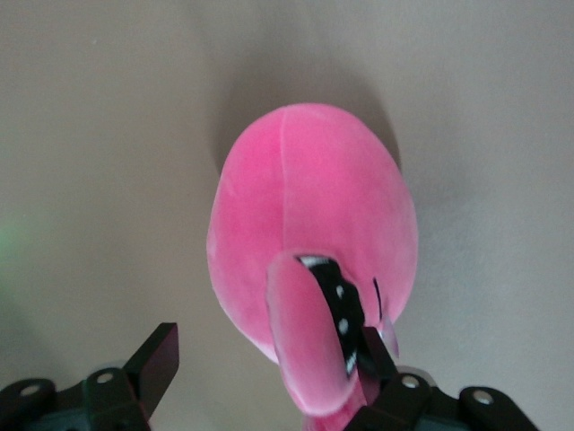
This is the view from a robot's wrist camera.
Does the pink toy at (311, 237) appear on the right-hand side relative to the gripper? Yes or no?
Answer: yes
How far above or below the gripper's pointing line is the pink toy at (311, 237) in the wrist camera image?
Answer: up: 5.6 cm
